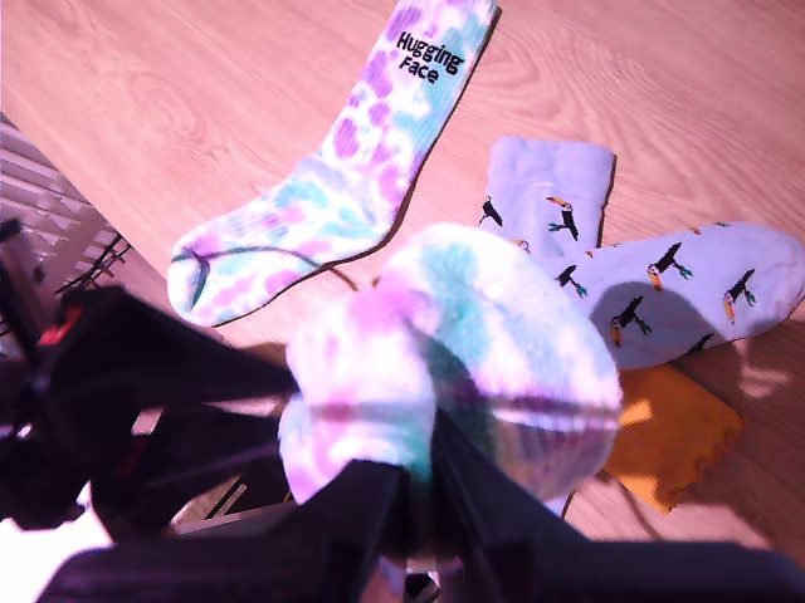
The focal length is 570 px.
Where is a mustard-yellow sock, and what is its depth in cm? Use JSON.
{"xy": [667, 434], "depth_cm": 33.0}
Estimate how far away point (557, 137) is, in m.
0.383
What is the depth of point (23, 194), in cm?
108.8
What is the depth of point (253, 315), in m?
0.423
